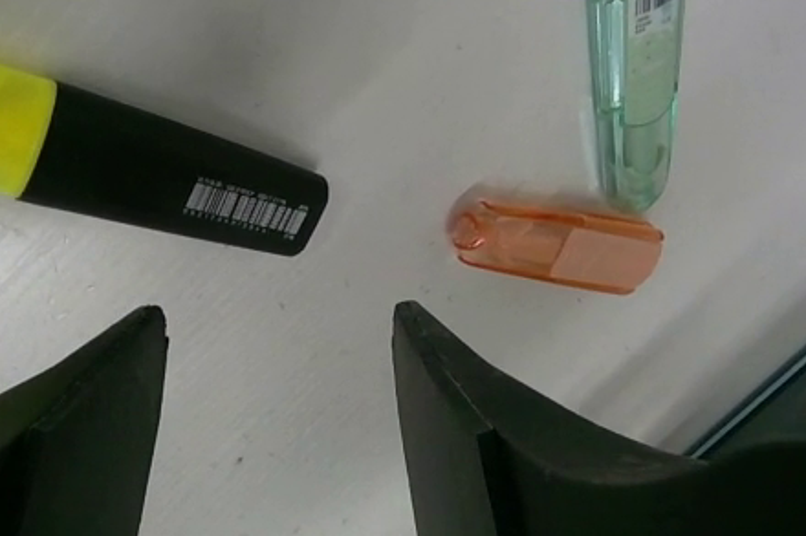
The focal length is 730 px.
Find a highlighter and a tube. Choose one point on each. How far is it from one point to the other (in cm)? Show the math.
Highlighter: pixel (156, 174), depth ~ 16.6 cm
Tube: pixel (634, 77), depth ~ 20.8 cm
Offset across the image ~ 13.3 cm
Depth offset = 20.8 - 16.6 = 4.2 cm
Straight-line distance = sqrt(offset across the image**2 + depth offset**2) = sqrt(13.3**2 + 4.2**2) = 13.9 cm
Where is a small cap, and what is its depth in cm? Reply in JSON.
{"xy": [561, 246], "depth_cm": 23.0}
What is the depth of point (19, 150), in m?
0.149
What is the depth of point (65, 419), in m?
0.087
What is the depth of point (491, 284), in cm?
24.4
